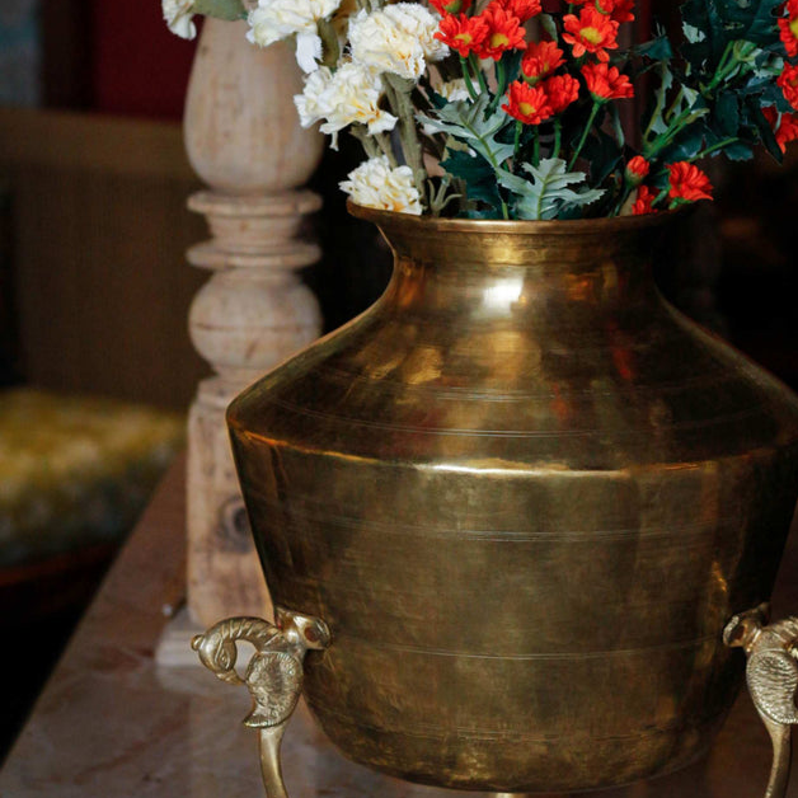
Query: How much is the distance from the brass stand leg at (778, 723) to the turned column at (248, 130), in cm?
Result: 54.0 cm.
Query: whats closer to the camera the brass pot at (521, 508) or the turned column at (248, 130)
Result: The brass pot.
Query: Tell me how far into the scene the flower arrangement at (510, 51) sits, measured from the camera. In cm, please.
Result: 114.1 cm.
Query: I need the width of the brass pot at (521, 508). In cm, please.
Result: 25.8 cm.
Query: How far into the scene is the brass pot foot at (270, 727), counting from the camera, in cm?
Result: 114.6 cm.
